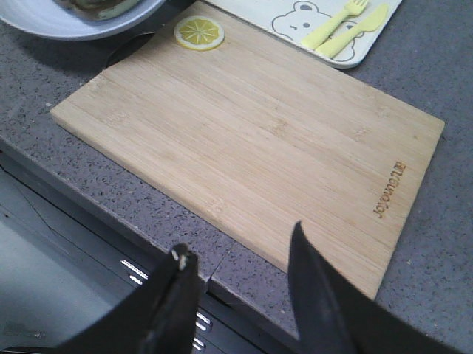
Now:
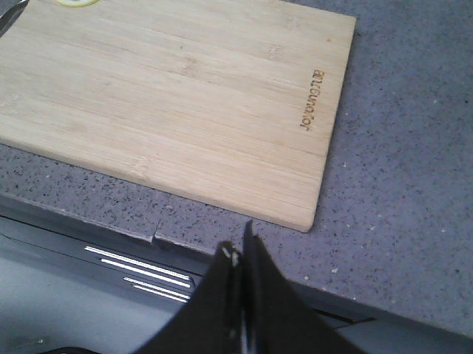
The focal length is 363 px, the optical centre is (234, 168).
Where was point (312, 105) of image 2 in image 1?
[388, 195]
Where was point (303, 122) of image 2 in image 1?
[377, 209]
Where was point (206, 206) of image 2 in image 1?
[265, 262]
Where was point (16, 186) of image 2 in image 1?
[101, 193]
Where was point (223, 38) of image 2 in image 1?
[316, 110]
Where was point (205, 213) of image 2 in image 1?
[262, 269]
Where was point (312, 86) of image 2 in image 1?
[391, 176]
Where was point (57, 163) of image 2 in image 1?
[141, 182]
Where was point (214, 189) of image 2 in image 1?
[279, 249]
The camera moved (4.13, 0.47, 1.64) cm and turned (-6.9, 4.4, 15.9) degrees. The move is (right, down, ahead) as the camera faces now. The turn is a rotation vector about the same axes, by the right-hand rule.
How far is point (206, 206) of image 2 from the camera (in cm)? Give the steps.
In image 1: (265, 262)
Lens distortion: small
Without the rotation = (265, 262) rotated by (6.9, -4.4, -15.9) degrees = (255, 209)
Shift in x = 255 − 206 = 49 px
Pixels from centre = 255 − 234 = 21 px
Depth = (focal length × move right − pixels from centre × move ahead) / shift = (363 × 4.13 − 21 × 1.64) / 49 = (1499.19 − 34.44) / 49 = 1464.75 / 49 = 29.9 cm
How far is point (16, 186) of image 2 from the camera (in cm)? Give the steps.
In image 1: (101, 193)
Lens distortion: small
Without the rotation = (101, 193) rotated by (6.9, -4.4, -15.9) degrees = (76, 190)
Shift in x = 76 − 16 = 60 px
Pixels from centre = 76 − 234 = -158 px
Depth = (focal length × move right − pixels from centre × move ahead) / shift = (363 × 4.13 − (-158) × 1.64) / 60 = (1499.19 − (-259.12)) / 60 = 1758.31 / 60 = 29.3 cm
